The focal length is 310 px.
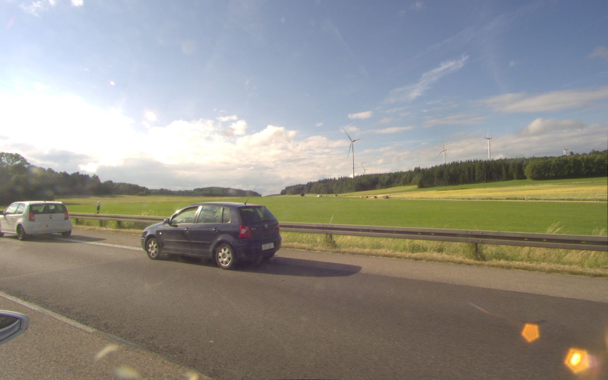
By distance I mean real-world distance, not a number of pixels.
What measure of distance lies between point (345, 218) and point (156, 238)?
126 feet

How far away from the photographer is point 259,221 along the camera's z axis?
6998 mm

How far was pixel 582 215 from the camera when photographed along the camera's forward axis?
41.4 m

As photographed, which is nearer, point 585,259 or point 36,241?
point 585,259

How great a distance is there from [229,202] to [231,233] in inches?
47.4

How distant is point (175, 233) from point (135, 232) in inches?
315

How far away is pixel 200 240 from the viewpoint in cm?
709

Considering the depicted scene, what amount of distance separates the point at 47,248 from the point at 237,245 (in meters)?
7.28

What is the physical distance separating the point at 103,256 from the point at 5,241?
6104 millimetres

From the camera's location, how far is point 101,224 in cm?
1677

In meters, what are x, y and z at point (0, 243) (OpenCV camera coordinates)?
(-10.46, 1.59, 10.68)

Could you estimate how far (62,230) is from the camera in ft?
41.4

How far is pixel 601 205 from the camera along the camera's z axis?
5860 centimetres

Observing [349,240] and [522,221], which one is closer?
[349,240]

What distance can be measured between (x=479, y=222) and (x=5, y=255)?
39.9 meters

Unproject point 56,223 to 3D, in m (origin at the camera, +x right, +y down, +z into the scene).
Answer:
(-9.90, 1.05, 12.40)

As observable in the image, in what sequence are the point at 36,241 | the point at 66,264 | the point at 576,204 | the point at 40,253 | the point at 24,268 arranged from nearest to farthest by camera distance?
the point at 24,268, the point at 66,264, the point at 40,253, the point at 36,241, the point at 576,204

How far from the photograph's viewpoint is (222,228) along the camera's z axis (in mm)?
6818

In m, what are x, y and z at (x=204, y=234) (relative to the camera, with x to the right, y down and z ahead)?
(-2.26, 0.85, 7.03)

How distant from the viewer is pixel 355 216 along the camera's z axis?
166 feet

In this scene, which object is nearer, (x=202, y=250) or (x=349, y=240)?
(x=202, y=250)

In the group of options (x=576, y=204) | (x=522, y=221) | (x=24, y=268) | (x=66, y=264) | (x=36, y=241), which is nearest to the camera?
(x=24, y=268)

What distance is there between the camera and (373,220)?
42335 millimetres
